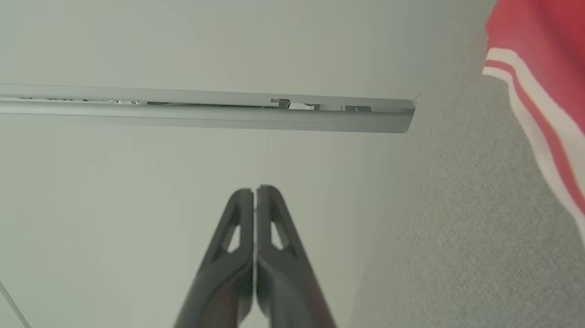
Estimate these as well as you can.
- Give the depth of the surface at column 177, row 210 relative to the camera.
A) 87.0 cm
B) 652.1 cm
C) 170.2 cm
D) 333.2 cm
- A
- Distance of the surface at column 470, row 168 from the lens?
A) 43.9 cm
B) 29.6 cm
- B
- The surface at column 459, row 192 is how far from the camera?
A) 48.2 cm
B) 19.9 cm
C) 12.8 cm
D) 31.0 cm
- D
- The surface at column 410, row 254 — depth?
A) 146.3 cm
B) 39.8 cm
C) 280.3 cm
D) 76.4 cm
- B
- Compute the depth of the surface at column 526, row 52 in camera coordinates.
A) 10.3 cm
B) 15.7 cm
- B
